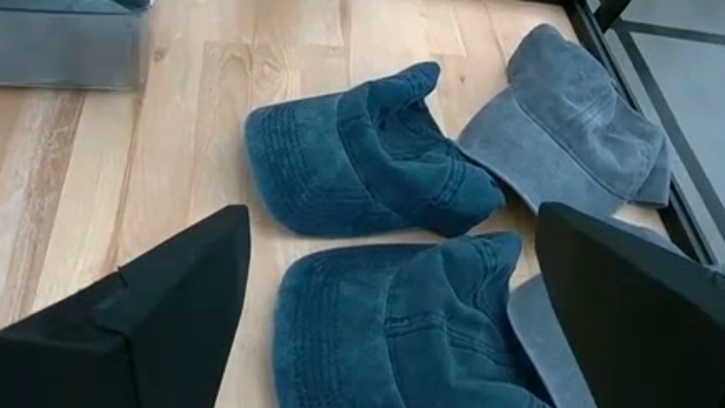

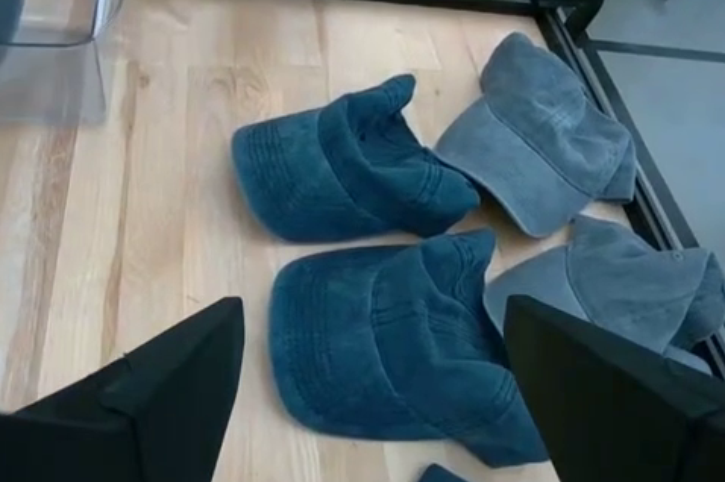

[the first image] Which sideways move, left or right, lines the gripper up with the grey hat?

right

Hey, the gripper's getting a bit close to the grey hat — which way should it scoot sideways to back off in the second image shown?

left

